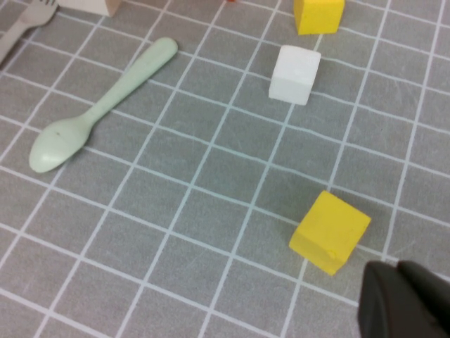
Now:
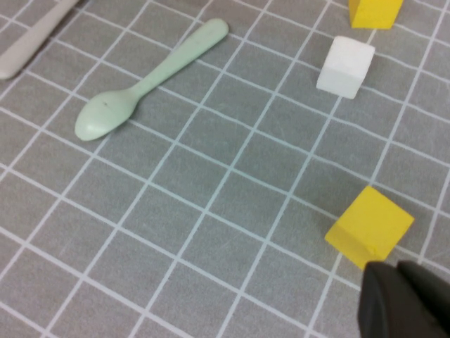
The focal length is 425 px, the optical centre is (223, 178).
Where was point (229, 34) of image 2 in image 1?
[179, 51]
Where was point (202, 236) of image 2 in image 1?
[168, 258]
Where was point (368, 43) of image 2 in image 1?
[315, 48]
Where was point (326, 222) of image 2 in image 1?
[289, 229]
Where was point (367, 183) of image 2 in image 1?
[325, 187]
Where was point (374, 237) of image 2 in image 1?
[334, 241]
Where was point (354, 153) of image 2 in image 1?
[310, 159]
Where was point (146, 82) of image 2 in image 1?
[99, 107]
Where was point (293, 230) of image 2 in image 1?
[258, 241]
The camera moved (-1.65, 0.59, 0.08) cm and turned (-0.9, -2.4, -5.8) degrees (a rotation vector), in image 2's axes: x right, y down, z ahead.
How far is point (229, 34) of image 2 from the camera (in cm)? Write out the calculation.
Same point in image 1: (179, 51)
Lens distortion: small
With the camera's turn undone = (179, 51) rotated by (0.9, 2.4, 5.8) degrees = (210, 41)
Disparity in x = 210 - 229 = -19 px
Pixels from centre = 210 - 223 = -13 px
Depth = (focal length * move right - pixels from centre * move ahead) / disparity = (425 * (-1.65) - (-13) * 0.08) / (-19) = (-701.25 - (-1.04)) / (-19) = -700.21 / (-19) = 36.9 cm
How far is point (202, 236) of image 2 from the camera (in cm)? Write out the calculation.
Same point in image 1: (168, 258)
Lens distortion: small
With the camera's turn undone = (168, 258) rotated by (0.9, 2.4, 5.8) degrees = (179, 246)
Disparity in x = 179 - 202 = -23 px
Pixels from centre = 179 - 223 = -44 px
Depth = (focal length * move right - pixels from centre * move ahead) / disparity = (425 * (-1.65) - (-44) * 0.08) / (-23) = (-701.25 - (-3.52)) / (-23) = -697.73 / (-23) = 30.3 cm
